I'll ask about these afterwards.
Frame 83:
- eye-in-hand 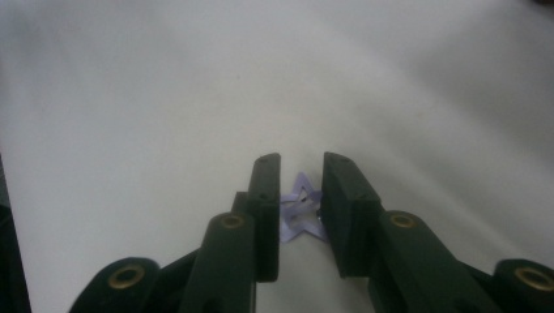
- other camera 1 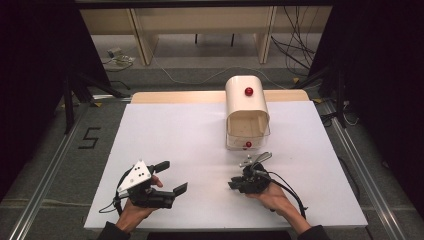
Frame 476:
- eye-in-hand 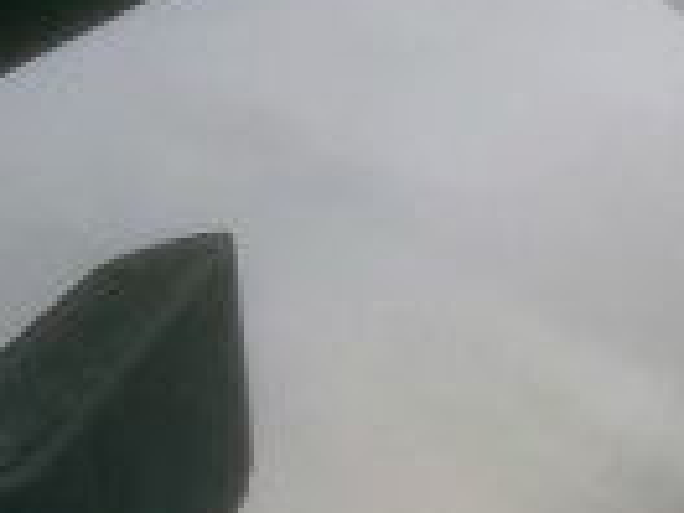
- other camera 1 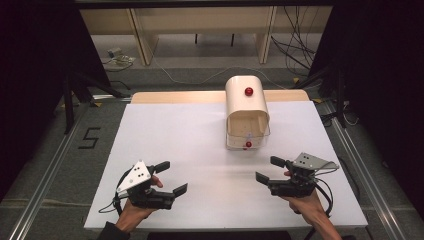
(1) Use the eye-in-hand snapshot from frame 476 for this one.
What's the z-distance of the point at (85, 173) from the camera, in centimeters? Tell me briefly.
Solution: It's 46.5 centimeters away.
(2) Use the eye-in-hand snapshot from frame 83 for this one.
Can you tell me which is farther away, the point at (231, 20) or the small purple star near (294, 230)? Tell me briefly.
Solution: It would be the point at (231, 20).
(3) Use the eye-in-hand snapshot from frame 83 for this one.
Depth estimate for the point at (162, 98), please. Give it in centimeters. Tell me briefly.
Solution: The camera is 16.5 centimeters from the point at (162, 98).
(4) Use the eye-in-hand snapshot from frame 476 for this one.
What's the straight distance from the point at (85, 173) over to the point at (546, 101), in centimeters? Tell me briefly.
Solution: Looks like 18.5 centimeters.
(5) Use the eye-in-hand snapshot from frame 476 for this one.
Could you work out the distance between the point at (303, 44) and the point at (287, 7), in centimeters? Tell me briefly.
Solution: approx 4.4 centimeters
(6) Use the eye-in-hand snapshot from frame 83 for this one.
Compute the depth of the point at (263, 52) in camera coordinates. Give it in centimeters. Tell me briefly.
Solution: It's 16.0 centimeters away.
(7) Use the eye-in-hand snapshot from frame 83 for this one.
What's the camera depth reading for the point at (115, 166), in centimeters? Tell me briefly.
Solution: Somewhere near 15.2 centimeters.
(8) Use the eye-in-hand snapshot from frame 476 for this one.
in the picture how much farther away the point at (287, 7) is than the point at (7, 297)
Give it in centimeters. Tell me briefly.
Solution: About 11.9 centimeters further away.
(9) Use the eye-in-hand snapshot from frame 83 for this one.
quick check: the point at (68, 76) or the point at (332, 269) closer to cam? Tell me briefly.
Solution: The point at (332, 269) sits closer.
